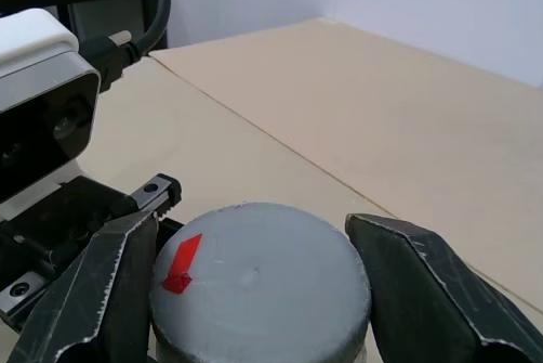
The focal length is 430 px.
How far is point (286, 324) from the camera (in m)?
0.081
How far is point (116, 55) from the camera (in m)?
0.153
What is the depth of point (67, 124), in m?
0.131
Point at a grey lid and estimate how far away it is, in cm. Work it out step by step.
Pixel: (260, 319)
Edges: (151, 303), (369, 303)
Size in the image = 369 − 151 = 218 px
True size ≈ 4.4 cm
Depth = focal length × true size / size in the image = 430 × 4.4 / 218 = 8.7 cm
